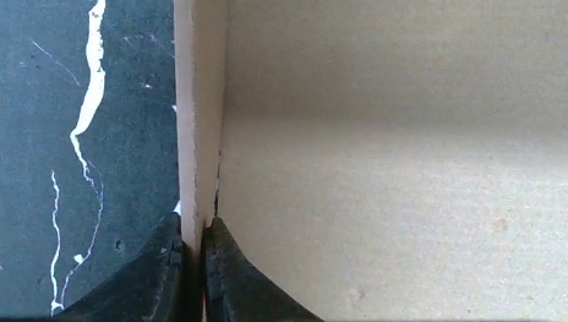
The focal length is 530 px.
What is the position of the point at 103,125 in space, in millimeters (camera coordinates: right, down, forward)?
(-62, -12, 174)

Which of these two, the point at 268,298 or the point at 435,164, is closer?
the point at 268,298

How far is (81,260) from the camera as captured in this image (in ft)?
0.583

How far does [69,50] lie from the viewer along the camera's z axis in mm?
173

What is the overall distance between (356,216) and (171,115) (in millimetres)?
68

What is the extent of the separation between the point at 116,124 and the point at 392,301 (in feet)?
0.349

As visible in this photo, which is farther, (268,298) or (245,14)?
(245,14)

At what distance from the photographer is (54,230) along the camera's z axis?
0.582ft

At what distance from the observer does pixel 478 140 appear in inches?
6.61

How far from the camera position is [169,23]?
171 millimetres

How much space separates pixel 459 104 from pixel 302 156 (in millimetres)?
49

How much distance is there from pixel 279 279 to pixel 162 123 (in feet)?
0.211

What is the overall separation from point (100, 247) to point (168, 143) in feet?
0.144

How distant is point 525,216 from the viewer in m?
0.169

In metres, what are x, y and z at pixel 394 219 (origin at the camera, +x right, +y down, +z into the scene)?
(0.033, 0.018, 0.170)

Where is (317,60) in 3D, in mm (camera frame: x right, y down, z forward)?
(10, -31, 167)

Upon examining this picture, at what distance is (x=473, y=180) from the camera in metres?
0.169

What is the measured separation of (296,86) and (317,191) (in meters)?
0.034

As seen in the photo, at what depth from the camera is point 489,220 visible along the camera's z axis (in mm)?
169

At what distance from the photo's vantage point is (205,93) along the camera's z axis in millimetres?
142
